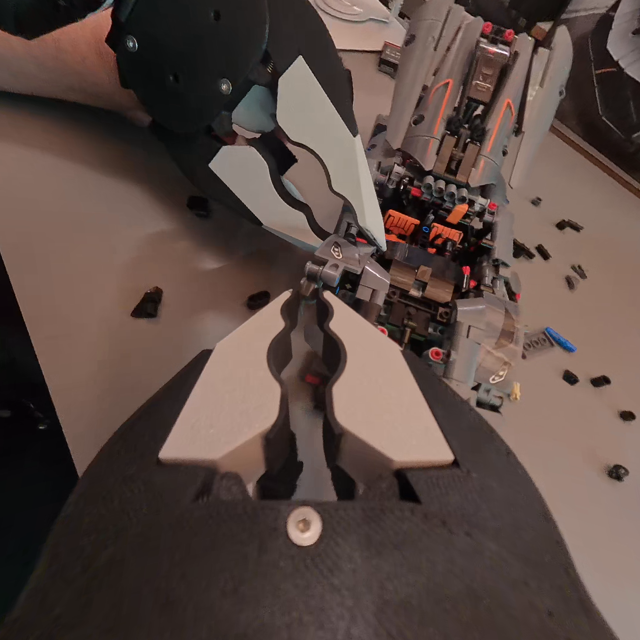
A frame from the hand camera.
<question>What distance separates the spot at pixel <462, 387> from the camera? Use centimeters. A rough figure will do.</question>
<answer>15 cm</answer>
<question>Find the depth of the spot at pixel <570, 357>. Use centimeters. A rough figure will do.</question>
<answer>23 cm</answer>
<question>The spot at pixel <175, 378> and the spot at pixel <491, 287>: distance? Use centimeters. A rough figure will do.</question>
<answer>18 cm</answer>
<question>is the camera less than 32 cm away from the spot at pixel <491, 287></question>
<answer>yes</answer>
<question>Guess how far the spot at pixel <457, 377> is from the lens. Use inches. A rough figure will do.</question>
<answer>6 in</answer>
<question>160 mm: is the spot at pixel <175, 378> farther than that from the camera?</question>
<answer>no</answer>
